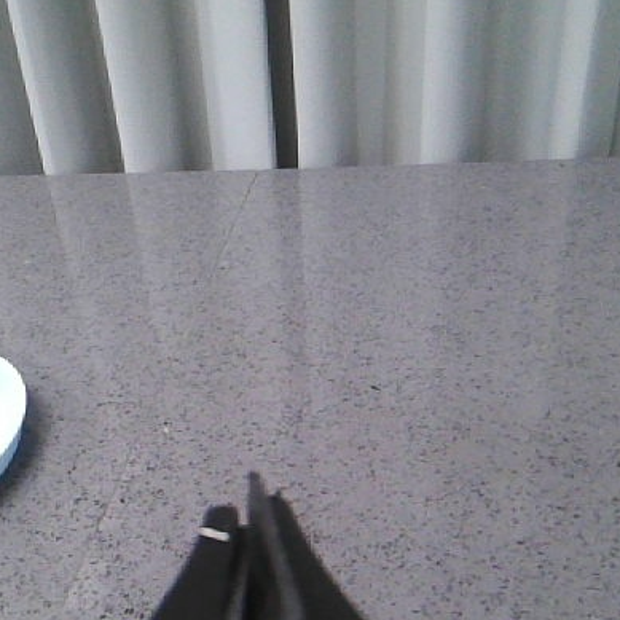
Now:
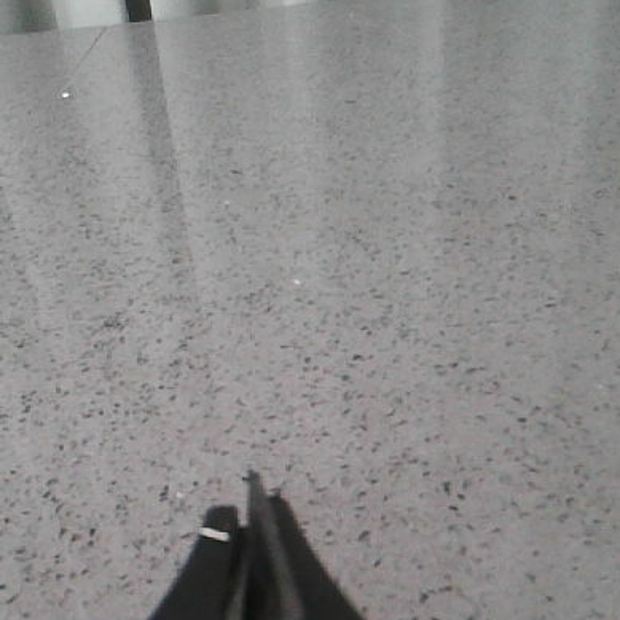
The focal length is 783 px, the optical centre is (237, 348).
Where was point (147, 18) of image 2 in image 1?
[294, 166]
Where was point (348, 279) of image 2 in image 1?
[471, 539]
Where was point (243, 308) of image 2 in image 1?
[381, 558]
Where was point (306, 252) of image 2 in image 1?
[435, 499]
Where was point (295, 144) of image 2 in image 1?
[427, 358]
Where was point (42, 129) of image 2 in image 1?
[206, 304]
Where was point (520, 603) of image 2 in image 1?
out of view
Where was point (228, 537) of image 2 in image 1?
on the gripper
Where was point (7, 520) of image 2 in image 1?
out of view
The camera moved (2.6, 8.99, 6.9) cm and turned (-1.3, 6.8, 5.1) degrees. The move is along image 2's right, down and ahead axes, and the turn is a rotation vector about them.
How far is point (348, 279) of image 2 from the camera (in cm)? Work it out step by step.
Same point in image 1: (471, 539)
Lens distortion: small
Corrected for the turn = (471, 539) rotated by (1.3, -6.8, -5.1) degrees = (387, 498)
Shift in y = 498 − 279 = 219 px
Pixels from centre = 498 − 348 = 150 px
Depth = (focal length × move down − pixels from centre × move ahead) ÷ shift = (783 × 8.99 − 150 × 6.9) ÷ 219 = (7039.17 − 1035) ÷ 219 = 6004.17 ÷ 219 = 27.4 cm
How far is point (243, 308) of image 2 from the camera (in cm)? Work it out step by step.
Same point in image 1: (381, 558)
Lens distortion: small
Corrected for the turn = (381, 558) rotated by (1.3, -6.8, -5.1) degrees = (303, 527)
Shift in y = 527 − 308 = 219 px
Pixels from centre = 527 − 348 = 179 px
Depth = (focal length × move down − pixels from centre × move ahead) ÷ shift = (783 × 8.99 − 179 × 6.9) ÷ 219 = (7039.17 − 1235.1) ÷ 219 = 5804.07 ÷ 219 = 26.5 cm
